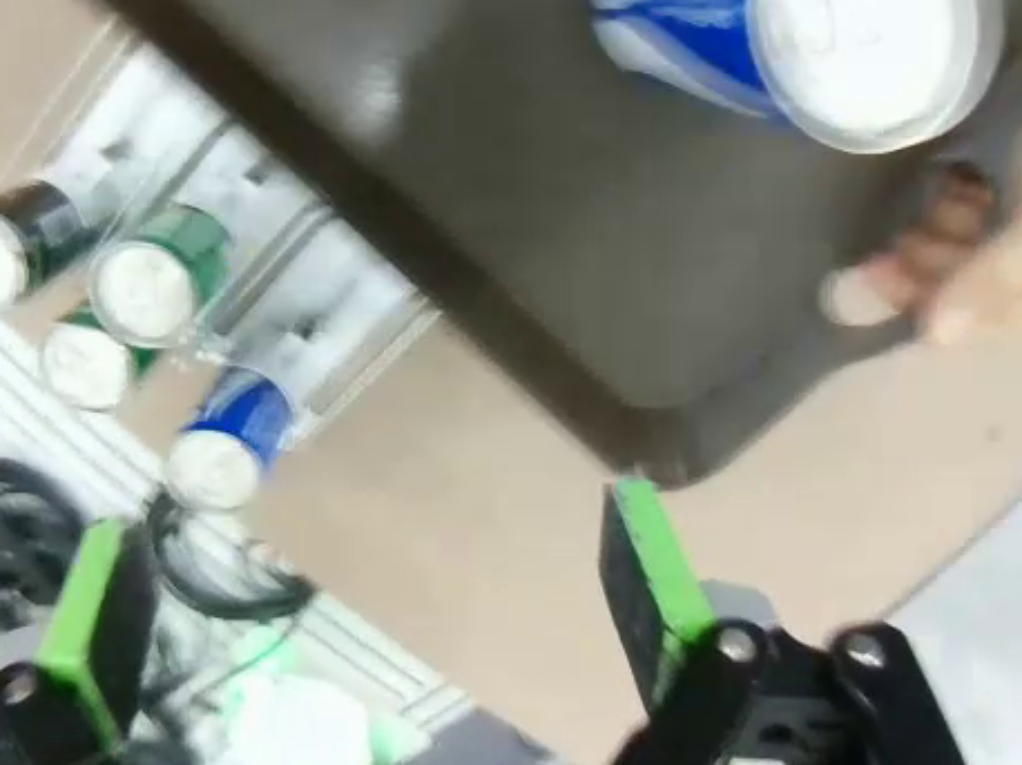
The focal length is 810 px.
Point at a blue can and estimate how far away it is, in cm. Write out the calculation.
Position in the image: (226, 447)
Endpoints: (193, 420), (268, 468)
Size in pixels = √((268 - 193)² + (468 - 420)²) = 89 px
Real size ≈ 4.5 cm
Depth = focal length × real size / size in pixels = 810 × 4.5 / 89 = 41.0 cm
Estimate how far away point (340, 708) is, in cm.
77.3
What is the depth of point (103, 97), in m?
0.459
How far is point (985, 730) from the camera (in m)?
1.186
